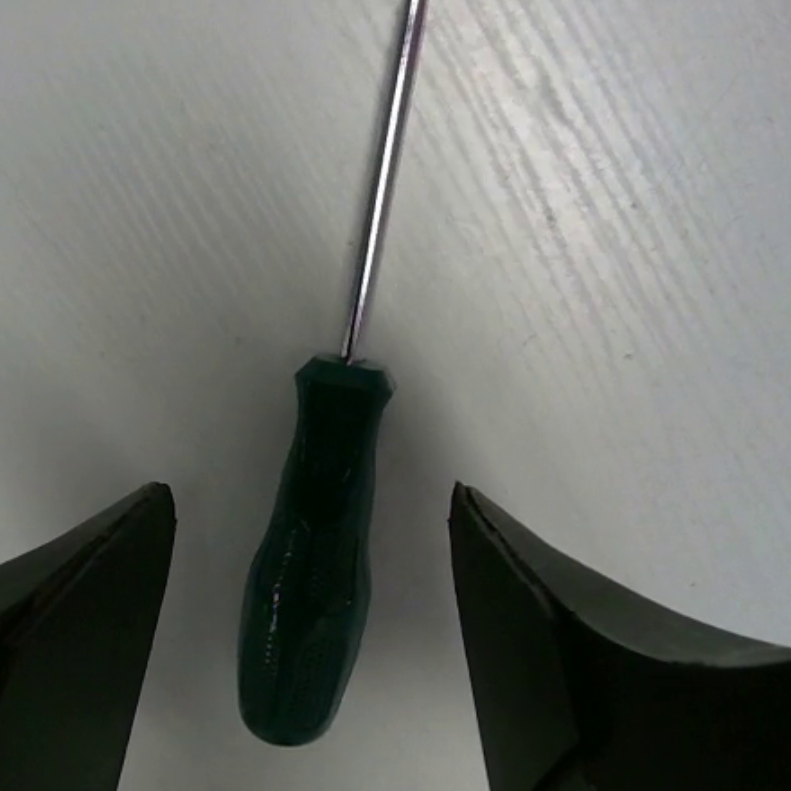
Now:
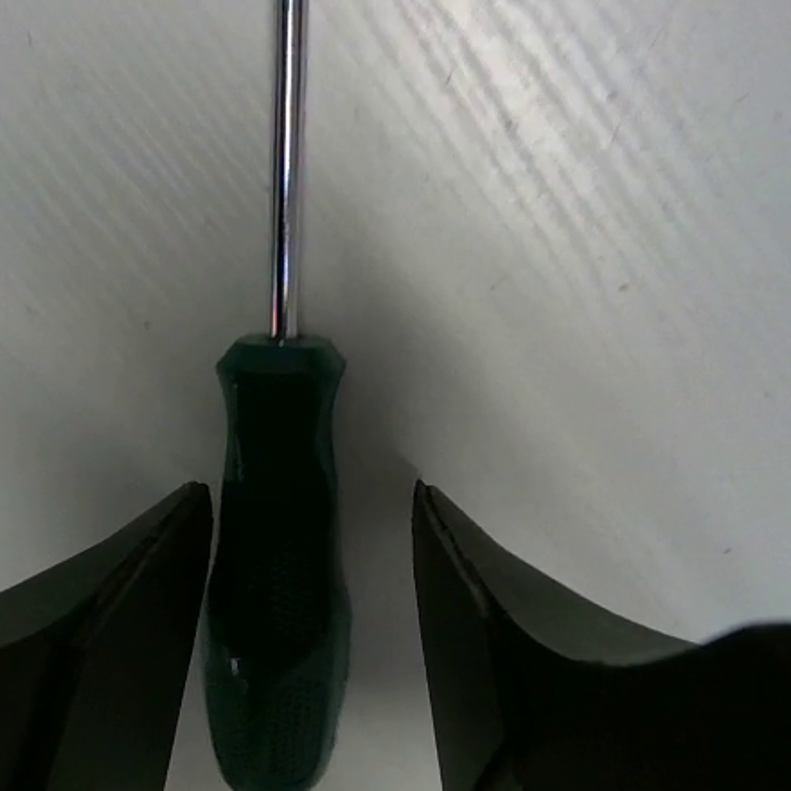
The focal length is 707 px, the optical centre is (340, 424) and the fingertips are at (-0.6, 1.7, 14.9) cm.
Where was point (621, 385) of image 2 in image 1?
[618, 435]
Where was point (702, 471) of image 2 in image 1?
[677, 515]
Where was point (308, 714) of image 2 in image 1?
[326, 670]
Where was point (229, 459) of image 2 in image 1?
[294, 449]
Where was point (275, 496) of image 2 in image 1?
[330, 487]
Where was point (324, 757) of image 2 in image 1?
[334, 708]
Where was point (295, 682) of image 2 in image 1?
[320, 641]
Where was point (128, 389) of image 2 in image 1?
[214, 390]
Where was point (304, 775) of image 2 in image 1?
[315, 723]
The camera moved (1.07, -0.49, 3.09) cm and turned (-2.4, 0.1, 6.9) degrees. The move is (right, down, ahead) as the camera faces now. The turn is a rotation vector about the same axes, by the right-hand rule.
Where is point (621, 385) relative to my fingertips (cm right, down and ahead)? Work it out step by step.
In image 1: (618, 435)
Lens distortion: small
Without the rotation = (618, 435) rotated by (2.4, -0.1, -6.9) degrees = (614, 372)
Shift in y = 372 − 385 = -13 px
Pixels from centre = 372 − 424 = -52 px
Depth = (focal length × move down − pixels from centre × move ahead) ÷ shift = (707 × (-0.49) − (-52) × 3.09) ÷ (-13) = (-346.43 − (-160.68)) ÷ (-13) = -185.75 ÷ (-13) = 14.3 cm
Right of the camera = (x − centre x) × depth ÷ focal length = (621 − 340) × 14.3 ÷ 707 = 5.7 cm
Down from the camera = (y − centre y) × depth ÷ focal length = (385 − 424) × 14.3 ÷ 707 = -0.8 cm
From the fingertips = (right, down, depth) − fingertips = (5.7, -0.8, 14.3) − (-0.6, 1.7, 14.9) = (6.3, -2.5, -0.6) cm
Between the fingers? no
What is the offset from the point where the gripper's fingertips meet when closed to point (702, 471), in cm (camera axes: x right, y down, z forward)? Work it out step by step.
In image 1: (677, 515)
Lens distortion: small
Without the rotation = (677, 515) rotated by (2.4, -0.1, -6.9) degrees = (681, 444)
Shift in y = 444 − 471 = -27 px
Pixels from centre = 444 − 424 = 20 px
Depth = (focal length × move down − pixels from centre × move ahead) ÷ shift = (707 × (-0.49) − 20 × 3.09) ÷ (-27) = (-346.43 − 61.8) ÷ (-27) = -408.23 ÷ (-27) = 15.1 cm
Right of the camera = (x − centre x) × depth ÷ focal length = (702 − 340) × 15.1 ÷ 707 = 7.7 cm
Down from the camera = (y − centre y) × depth ÷ focal length = (471 − 424) × 15.1 ÷ 707 = 1.0 cm
From the fingertips = (right, down, depth) − fingertips = (7.7, 1.0, 15.1) − (-0.6, 1.7, 14.9) = (8.3, -0.7, 0.2) cm
Between the fingers? no
